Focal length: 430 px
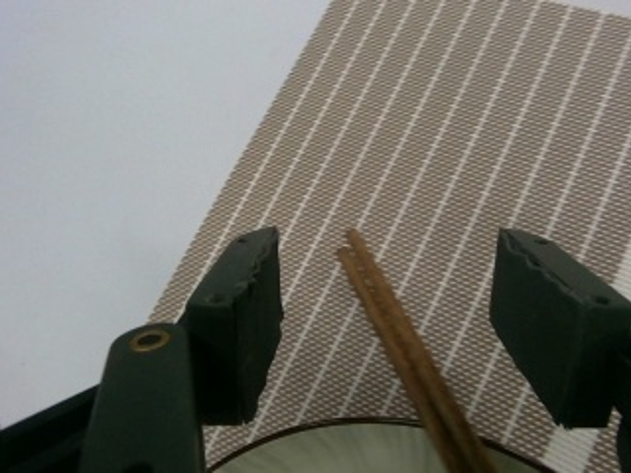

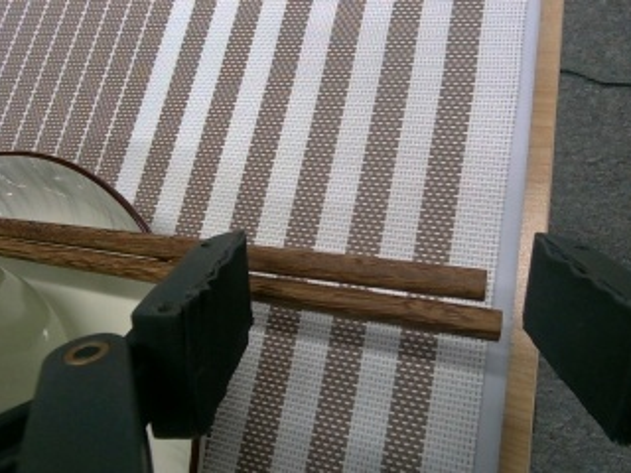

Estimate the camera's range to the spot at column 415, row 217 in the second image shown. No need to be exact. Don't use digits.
Fourteen centimetres

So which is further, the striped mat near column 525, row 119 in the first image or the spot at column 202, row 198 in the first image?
The spot at column 202, row 198 in the first image

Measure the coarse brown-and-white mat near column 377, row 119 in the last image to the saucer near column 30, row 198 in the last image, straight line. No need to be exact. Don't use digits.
Thirteen centimetres

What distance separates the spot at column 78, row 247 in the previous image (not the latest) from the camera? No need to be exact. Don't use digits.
Twenty centimetres

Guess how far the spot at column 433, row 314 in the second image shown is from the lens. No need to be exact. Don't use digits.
Ten centimetres

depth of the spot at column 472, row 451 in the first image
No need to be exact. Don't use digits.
Eleven centimetres

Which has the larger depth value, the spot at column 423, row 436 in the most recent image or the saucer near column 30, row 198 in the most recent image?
The saucer near column 30, row 198 in the most recent image

